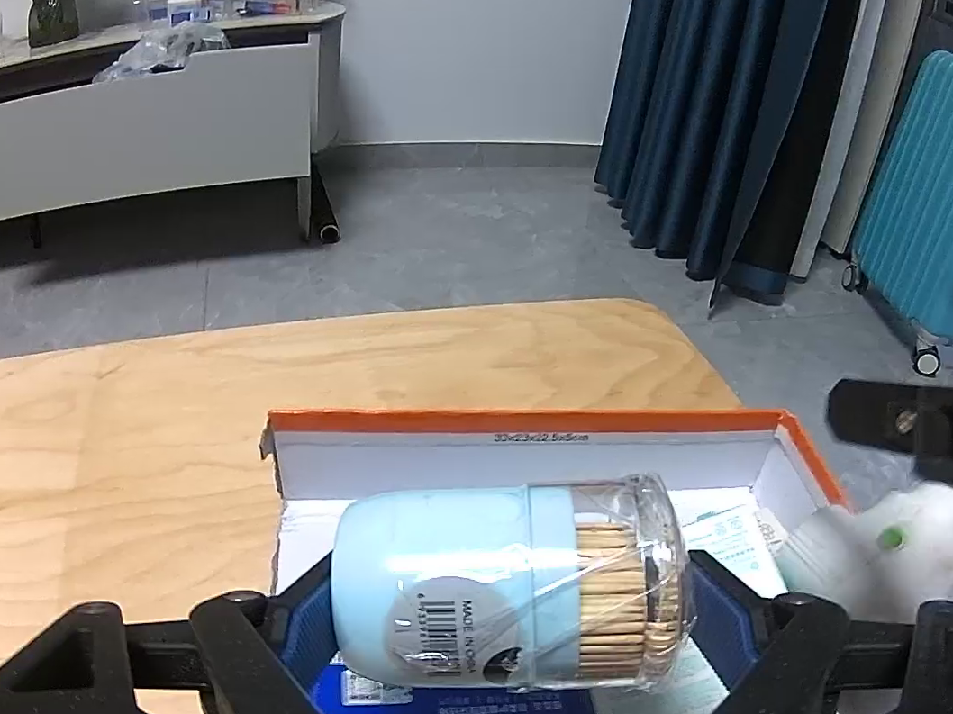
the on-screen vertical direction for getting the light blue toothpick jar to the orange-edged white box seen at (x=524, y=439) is up
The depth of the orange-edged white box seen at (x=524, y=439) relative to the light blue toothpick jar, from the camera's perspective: farther.
